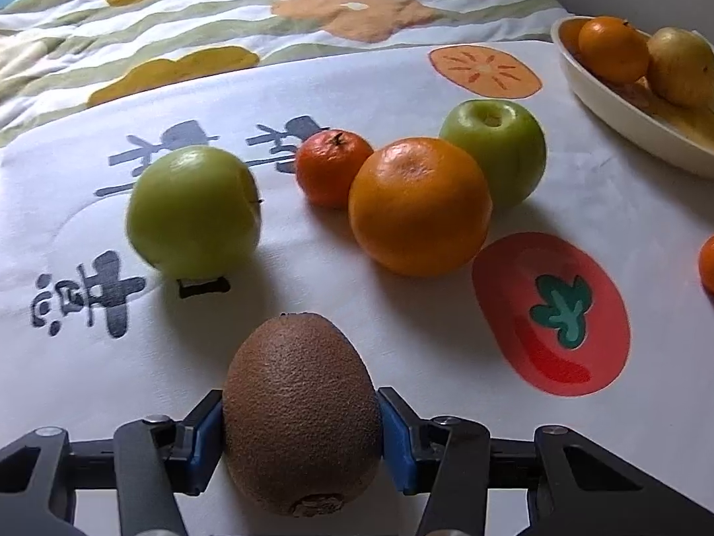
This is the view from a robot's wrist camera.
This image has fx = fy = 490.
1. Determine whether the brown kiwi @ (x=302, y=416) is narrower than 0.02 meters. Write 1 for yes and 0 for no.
0
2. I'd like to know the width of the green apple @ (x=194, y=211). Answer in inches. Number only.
2.2
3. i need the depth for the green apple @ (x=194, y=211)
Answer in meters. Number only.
0.175
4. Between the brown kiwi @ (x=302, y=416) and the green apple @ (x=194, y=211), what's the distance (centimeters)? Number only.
8.9
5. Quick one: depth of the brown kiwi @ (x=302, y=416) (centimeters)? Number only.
12.2
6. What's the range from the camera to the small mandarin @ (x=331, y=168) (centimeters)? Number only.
21.2
